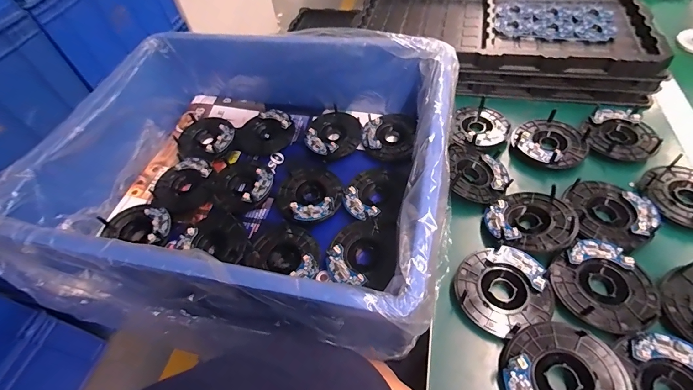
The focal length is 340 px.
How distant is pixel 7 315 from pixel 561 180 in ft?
4.224

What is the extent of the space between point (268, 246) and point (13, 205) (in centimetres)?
32.0

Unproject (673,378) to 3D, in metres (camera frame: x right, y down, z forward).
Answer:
(0.308, 0.173, 0.317)

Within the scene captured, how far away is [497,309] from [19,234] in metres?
0.551

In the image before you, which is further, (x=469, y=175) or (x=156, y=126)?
(x=156, y=126)

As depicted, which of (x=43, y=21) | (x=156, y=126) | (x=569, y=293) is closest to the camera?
(x=569, y=293)

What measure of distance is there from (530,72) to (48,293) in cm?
76.7

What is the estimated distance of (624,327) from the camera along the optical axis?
347mm

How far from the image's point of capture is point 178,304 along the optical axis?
42.8 centimetres

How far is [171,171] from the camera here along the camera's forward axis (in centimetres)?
57.4

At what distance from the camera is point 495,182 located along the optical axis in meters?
0.467

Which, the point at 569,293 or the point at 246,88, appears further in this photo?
the point at 246,88

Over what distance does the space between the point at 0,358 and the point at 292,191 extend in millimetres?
985

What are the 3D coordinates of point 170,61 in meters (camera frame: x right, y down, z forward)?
(-0.336, -0.254, 0.640)

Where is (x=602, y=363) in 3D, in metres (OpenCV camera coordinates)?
(0.240, 0.158, 0.315)

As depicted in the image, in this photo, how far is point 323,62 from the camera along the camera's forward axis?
22.06 inches

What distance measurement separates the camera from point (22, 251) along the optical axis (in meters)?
0.395

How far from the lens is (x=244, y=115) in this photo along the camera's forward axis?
2.135ft

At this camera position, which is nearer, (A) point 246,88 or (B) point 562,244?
(B) point 562,244

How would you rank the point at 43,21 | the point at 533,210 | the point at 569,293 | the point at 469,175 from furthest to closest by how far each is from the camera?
the point at 43,21 > the point at 469,175 > the point at 533,210 > the point at 569,293

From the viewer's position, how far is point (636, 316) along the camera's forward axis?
351mm

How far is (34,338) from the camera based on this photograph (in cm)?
93.6

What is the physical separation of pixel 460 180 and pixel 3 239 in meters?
0.563
